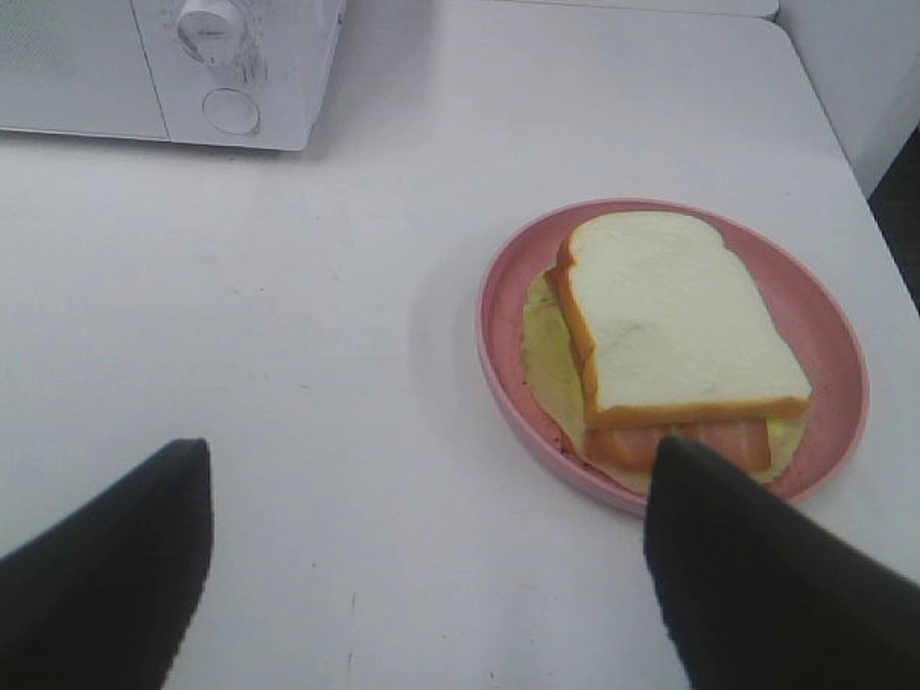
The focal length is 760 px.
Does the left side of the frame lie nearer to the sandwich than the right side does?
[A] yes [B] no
B
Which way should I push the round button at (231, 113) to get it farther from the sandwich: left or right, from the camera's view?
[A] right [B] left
B
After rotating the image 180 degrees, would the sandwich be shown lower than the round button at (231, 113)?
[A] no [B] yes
A
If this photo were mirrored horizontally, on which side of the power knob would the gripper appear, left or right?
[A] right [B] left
B
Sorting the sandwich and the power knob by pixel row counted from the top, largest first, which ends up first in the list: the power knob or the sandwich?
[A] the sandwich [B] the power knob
A
